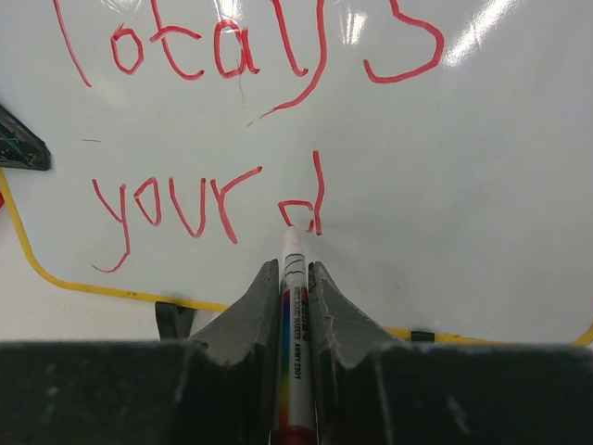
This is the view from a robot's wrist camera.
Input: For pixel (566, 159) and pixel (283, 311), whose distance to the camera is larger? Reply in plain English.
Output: Pixel (566, 159) is deeper.
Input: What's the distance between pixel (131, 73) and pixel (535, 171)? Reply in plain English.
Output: The distance is about 19.9 cm.
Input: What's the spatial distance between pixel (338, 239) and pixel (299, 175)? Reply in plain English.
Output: Just about 4.2 cm.
